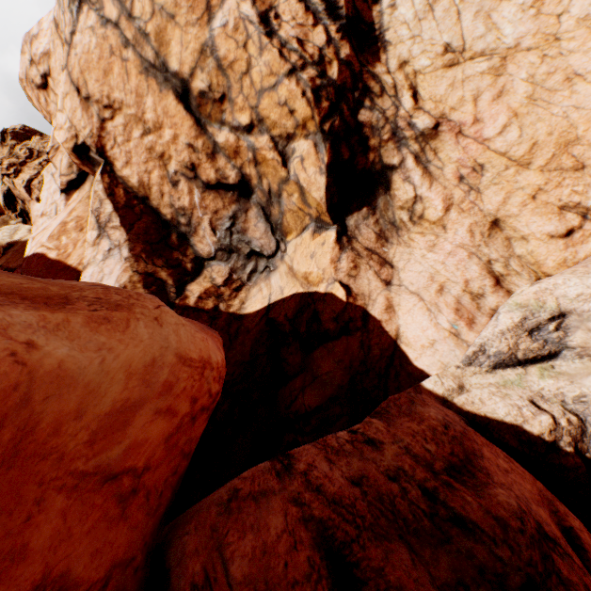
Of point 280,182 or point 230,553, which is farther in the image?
point 280,182

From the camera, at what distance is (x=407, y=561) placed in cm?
423

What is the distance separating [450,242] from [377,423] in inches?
300

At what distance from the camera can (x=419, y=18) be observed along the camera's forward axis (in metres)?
11.9

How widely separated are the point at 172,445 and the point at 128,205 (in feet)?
43.3

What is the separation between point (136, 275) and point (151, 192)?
182 inches

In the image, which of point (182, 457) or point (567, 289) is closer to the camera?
point (182, 457)

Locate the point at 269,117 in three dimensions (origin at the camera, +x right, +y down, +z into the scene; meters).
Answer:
(-1.02, -7.04, 11.87)

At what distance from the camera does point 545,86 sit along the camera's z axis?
35.6 ft

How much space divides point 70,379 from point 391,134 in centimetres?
1273

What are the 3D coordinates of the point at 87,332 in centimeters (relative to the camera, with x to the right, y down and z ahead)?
(-290, 52, 421)

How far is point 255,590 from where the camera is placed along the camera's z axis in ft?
13.4

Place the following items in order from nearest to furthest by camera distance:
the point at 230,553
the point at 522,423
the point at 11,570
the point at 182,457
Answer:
1. the point at 11,570
2. the point at 230,553
3. the point at 182,457
4. the point at 522,423

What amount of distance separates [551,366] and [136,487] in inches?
368

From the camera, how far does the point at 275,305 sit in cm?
1301

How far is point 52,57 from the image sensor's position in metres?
15.7

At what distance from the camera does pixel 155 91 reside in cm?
1307

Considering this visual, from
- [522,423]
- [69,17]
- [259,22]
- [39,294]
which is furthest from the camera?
[69,17]

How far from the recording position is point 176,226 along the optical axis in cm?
1565

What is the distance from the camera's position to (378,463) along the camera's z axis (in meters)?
5.50

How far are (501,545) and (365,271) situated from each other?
28.1 ft

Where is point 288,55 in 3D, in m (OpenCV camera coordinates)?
(-0.26, -8.67, 10.87)

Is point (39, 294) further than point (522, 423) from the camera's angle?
No
